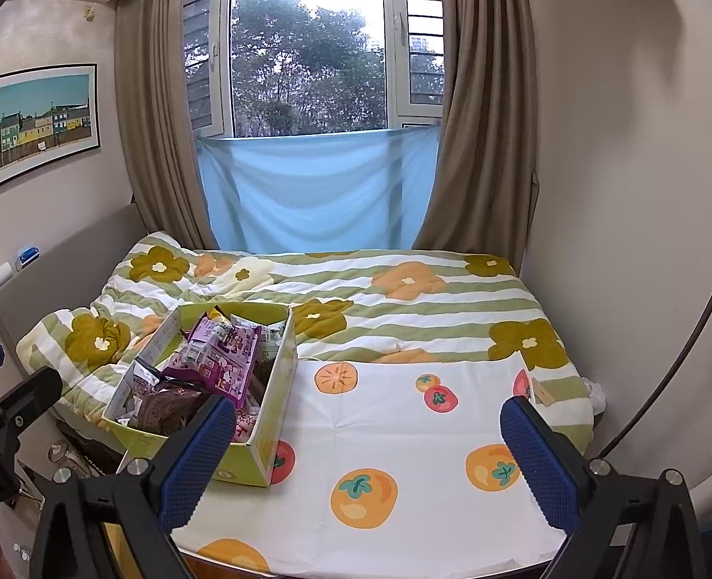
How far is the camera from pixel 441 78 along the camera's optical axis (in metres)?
1.385

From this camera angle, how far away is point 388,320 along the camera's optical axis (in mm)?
1052

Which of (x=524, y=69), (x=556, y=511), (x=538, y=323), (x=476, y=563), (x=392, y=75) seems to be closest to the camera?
(x=556, y=511)

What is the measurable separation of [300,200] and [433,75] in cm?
102.9

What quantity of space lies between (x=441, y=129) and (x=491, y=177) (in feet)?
1.136

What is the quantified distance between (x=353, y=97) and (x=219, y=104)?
2.557ft

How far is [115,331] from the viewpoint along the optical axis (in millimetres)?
921

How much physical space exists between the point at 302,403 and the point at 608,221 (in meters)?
1.108

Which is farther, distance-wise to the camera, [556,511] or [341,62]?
[341,62]

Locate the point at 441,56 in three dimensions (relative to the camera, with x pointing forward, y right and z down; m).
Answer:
(1.322, 0.451, -1.279)

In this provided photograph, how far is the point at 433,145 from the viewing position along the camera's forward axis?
5.042ft

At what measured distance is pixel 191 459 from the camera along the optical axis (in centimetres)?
7.6

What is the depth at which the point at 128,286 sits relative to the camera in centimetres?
112.3

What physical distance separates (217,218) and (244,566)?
1792 mm

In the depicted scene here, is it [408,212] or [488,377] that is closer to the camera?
[488,377]

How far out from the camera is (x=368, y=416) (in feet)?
1.640

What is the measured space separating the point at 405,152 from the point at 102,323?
64.94 inches

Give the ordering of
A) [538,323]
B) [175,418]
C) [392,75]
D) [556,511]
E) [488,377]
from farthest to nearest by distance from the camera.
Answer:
[392,75]
[538,323]
[488,377]
[175,418]
[556,511]

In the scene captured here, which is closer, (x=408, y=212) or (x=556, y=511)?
(x=556, y=511)

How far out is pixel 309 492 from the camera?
379 millimetres

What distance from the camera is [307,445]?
17.77 inches

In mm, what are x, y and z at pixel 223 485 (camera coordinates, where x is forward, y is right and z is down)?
(379, -205, 293)

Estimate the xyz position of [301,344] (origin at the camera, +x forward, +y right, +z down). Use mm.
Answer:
(960, -171, 171)
